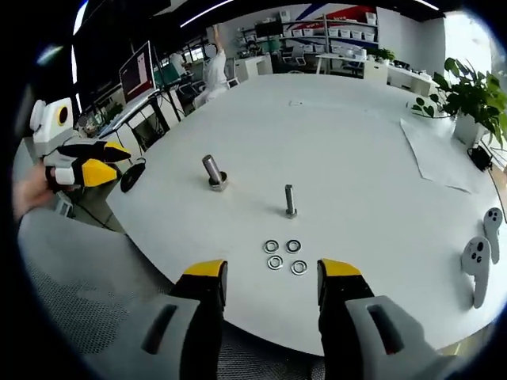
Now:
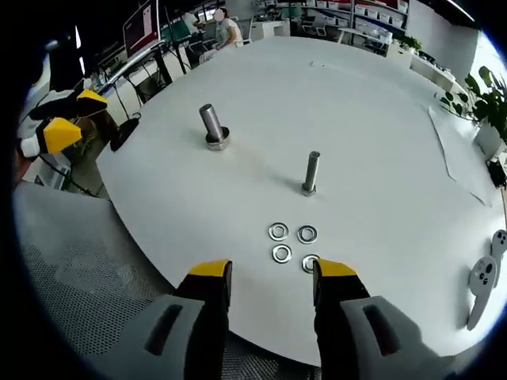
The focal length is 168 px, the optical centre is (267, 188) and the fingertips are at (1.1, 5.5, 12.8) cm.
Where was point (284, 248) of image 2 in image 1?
[276, 258]
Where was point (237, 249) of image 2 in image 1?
[239, 263]
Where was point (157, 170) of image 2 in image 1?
[169, 209]
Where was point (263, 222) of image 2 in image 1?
[258, 241]
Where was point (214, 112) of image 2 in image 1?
[213, 161]
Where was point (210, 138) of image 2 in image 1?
[212, 182]
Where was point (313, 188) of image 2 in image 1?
[294, 211]
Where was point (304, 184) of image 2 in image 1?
[287, 210]
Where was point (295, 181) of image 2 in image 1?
[280, 208]
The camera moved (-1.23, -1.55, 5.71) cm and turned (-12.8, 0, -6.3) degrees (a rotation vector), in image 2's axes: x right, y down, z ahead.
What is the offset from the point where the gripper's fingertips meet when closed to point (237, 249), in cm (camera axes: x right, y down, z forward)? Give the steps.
In image 1: (239, 263)
Lens distortion: too large to triangulate
Depth by eye ≈ 16.0 cm
Right of the camera ≈ -3.0 cm
Down from the camera ≈ 6.2 cm
From the fingertips = (right, down, depth) − fingertips = (-3.0, 6.2, 16.0) − (1.1, 5.5, 12.8) = (-4.1, 0.7, 3.2) cm
Would closing now pinch that exact spot? no
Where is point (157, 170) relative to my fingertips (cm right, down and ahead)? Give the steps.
In image 1: (169, 209)
Lens distortion: too large to triangulate
Depth by eye ≈ 22.9 cm
Right of the camera ≈ -17.8 cm
Down from the camera ≈ -2.9 cm
From the fingertips = (right, down, depth) − fingertips = (-17.8, -2.9, 22.9) − (1.1, 5.5, 12.8) = (-18.9, -8.4, 10.1) cm
Would closing now pinch that exact spot? no
